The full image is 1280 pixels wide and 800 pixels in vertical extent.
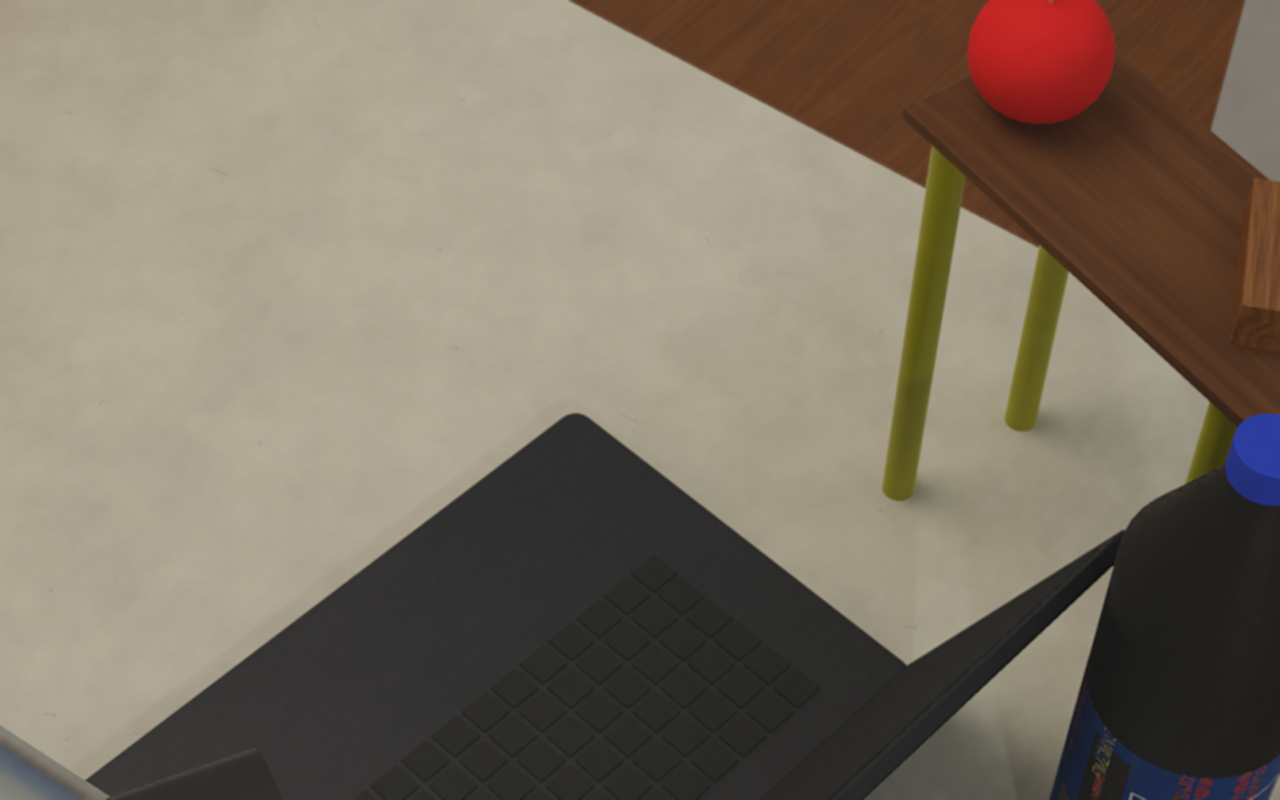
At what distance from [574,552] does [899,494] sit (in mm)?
171

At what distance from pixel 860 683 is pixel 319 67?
53.2 cm

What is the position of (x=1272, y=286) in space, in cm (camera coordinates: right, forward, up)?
(25.1, 97.4, 4.5)

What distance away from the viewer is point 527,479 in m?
1.25

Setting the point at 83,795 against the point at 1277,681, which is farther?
the point at 1277,681

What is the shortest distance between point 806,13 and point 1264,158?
1033 millimetres

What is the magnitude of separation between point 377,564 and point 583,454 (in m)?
0.12

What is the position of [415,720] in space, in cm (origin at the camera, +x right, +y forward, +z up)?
(-10.6, 115.3, -15.1)

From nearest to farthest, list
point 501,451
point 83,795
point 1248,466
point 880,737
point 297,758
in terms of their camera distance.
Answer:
point 83,795 → point 1248,466 → point 880,737 → point 297,758 → point 501,451

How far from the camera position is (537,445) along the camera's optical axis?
1.26 m

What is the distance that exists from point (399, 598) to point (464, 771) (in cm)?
10.4

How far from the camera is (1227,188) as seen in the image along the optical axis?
104.4 centimetres

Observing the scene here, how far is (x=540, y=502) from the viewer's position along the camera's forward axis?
123.7 centimetres

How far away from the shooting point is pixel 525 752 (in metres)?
1.14

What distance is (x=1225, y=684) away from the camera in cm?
92.3

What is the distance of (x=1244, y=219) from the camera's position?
40.18 inches

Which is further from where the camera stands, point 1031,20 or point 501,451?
point 501,451

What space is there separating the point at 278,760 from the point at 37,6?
57.5cm

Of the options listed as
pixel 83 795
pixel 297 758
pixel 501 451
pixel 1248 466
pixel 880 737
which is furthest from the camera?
pixel 501 451

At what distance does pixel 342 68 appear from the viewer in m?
1.46

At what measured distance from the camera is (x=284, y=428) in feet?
4.20

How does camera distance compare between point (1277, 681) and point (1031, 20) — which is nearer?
point (1277, 681)

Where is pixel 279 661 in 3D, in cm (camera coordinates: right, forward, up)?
(-17.3, 117.3, -12.5)
